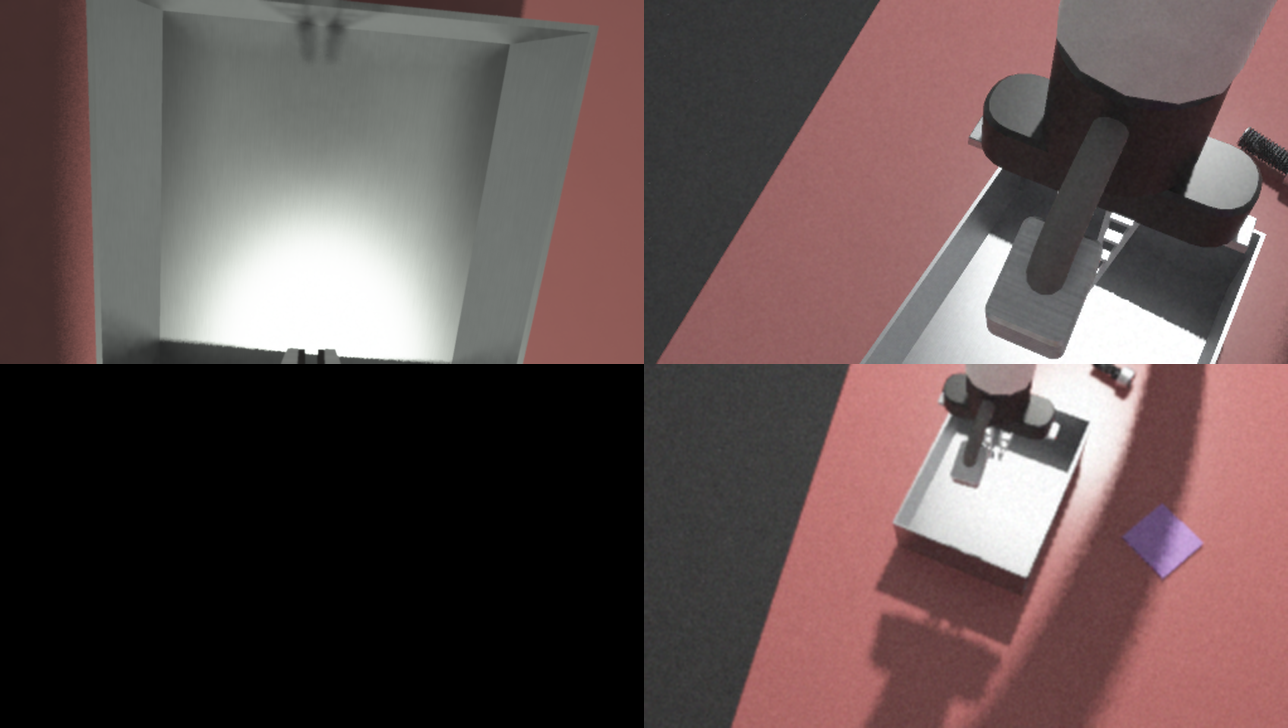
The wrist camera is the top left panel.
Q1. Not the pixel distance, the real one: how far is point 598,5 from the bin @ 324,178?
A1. About 6 inches.

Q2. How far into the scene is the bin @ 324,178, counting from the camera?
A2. About 10 inches.

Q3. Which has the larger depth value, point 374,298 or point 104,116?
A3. Point 374,298.

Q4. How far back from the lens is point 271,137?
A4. About 10 inches.

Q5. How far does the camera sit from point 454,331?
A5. About 11 inches.

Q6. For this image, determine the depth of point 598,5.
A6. About 9 inches.

